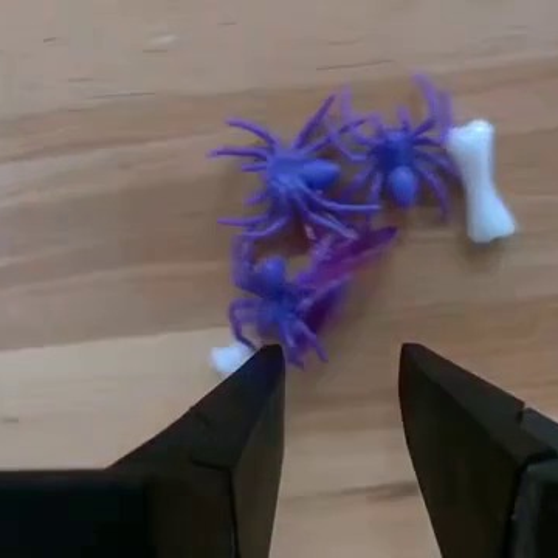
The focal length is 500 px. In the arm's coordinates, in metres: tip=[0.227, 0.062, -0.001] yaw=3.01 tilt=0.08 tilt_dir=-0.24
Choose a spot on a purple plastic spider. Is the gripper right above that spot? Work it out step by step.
Purple plastic spider: pixel (400, 155)
Going straight down, the gripper lands at: (349, 338)
Gap right in the image ~ 0.009 m
Gap up in the image ~ 0.044 m
Image right, in the arm's axes = (cos(yaw), sin(yaw)) = (cos(3.01), sin(3.01)) = (-0.991, 0.131)
Image up, in the arm's axes = (-sin(yaw), cos(yaw)) = (-0.131, -0.991)
Move = gap right * image right + gap up * image up = 0.009 * (-0.991, 0.131) + 0.044 * (-0.131, -0.991) = (-0.015, -0.042) m
Goal = tip + move = (0.227, 0.062) + (-0.015, -0.042) = (0.212, 0.020) m
Distance to move = sqrt((-0.015)**2 + (-0.042)**2) = 0.045 m
Lined up (within 0.02 m)? 0.045 >= 0.02, so no
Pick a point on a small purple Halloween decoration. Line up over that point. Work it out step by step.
Small purple Halloween decoration: pixel (289, 307)
Going straight down, the gripper lands at: (349, 338)
Gap right in the image ~ -0.014 m
Gap up in the image ~ 0.010 m
Image right, in the arm's axes = (cos(yaw), sin(yaw)) = (cos(3.01), sin(3.01)) = (-0.991, 0.131)
Image up, in the arm's axes = (-sin(yaw), cos(yaw)) = (-0.131, -0.991)
Move = gap right * image right + gap up * image up = -0.014 * (-0.991, 0.131) + 0.010 * (-0.131, -0.991) = (0.013, -0.012) m
Goal = tip + move = (0.227, 0.062) + (0.013, -0.012) = (0.240, 0.050) m
Distance to move = sqrt(0.013**2 + (-0.012)**2) = 0.018 m
Lined up before moving (within 0.02 m)? 0.018 < 0.02, so yes
